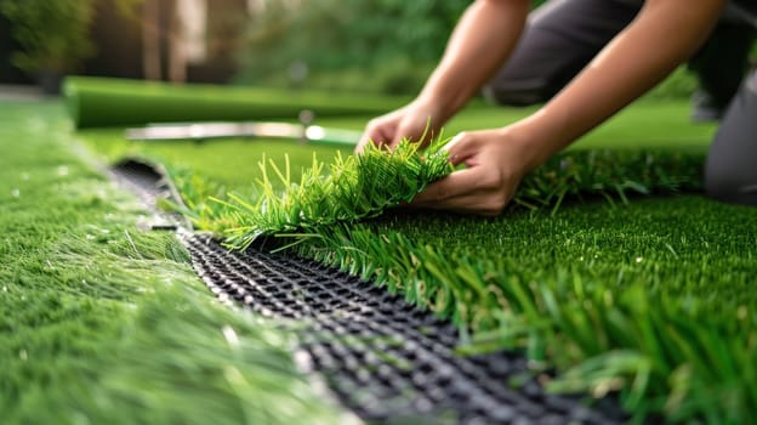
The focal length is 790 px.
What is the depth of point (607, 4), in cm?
119.2
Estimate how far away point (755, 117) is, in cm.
87.9
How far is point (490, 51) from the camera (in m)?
0.92
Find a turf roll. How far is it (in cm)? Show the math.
Pixel: (201, 103)
Edges: (66, 101), (400, 103)
Span in the image = sqrt((400 - 66)^2 + (103 - 101)^2) = 334 px
Real span ≈ 95.0 cm
Depth = focal length * real span / span in the image = 790 * 95.0 / 334 = 224.7 cm
